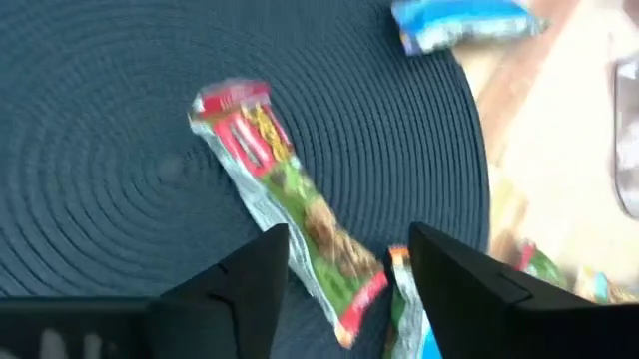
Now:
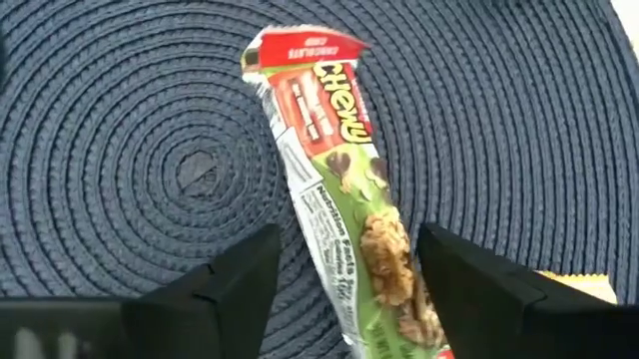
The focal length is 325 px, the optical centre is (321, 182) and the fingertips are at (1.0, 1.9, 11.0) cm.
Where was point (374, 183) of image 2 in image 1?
[304, 186]
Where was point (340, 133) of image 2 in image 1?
[273, 156]
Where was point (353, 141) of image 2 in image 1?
[283, 159]
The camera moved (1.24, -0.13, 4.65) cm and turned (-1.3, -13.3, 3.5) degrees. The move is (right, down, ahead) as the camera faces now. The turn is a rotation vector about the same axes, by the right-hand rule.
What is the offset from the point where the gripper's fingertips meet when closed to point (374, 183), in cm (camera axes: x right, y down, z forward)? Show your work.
In image 1: (304, 186)
Lens distortion: small
Corrected for the turn = (304, 186) rotated by (1.3, 13.3, -3.5) degrees = (380, 177)
Shift in x = 380 - 374 = 6 px, too small to triangulate
Depth ≈ 9.3 cm
Right of the camera = (x - centre x) · depth / focal length = (374 - 321) · 9.3 / 325 = 1.5 cm
Down from the camera = (y - centre y) · depth / focal length = (183 - 182) · 9.3 / 325 = 0.0 cm
Offset = (right, down, depth) - fingertips = (1.5, 0.0, 9.3) - (1.0, 1.9, 11.0) = (0.5, -1.9, -1.7) cm
Would the fingertips close on that exact spot? no
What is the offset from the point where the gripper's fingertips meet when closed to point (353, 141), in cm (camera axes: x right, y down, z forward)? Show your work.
In image 1: (283, 159)
Lens distortion: small
Corrected for the turn = (283, 159) rotated by (1.3, 13.3, -3.5) degrees = (357, 152)
Shift in y = 152 - 141 = 11 px
Pixels from centre = 152 - 182 = -30 px
Depth = (focal length · move down - pixels from centre · move ahead) / shift = (325 · (-0.13) - (-30) · 4.65) / 11 = (-42.25 - (-139.5)) / 11 = 97.25 / 11 = 8.8 cm
Right of the camera = (x - centre x) · depth / focal length = (353 - 321) · 8.8 / 325 = 0.9 cm
Down from the camera = (y - centre y) · depth / focal length = (141 - 182) · 8.8 / 325 = -1.1 cm
Offset = (right, down, depth) - fingertips = (0.9, -1.1, 8.8) - (1.0, 1.9, 11.0) = (-0.1, -3.0, -2.2) cm
Would the fingertips close on that exact spot? no
